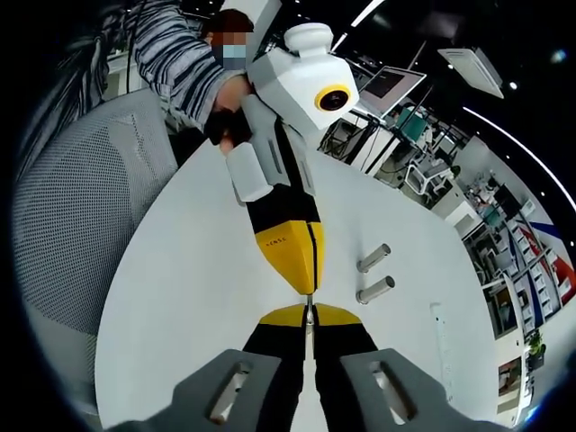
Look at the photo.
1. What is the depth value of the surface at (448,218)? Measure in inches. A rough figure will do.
100 in
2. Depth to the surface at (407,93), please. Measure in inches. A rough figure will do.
17 in
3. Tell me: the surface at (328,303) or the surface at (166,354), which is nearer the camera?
The surface at (166,354)
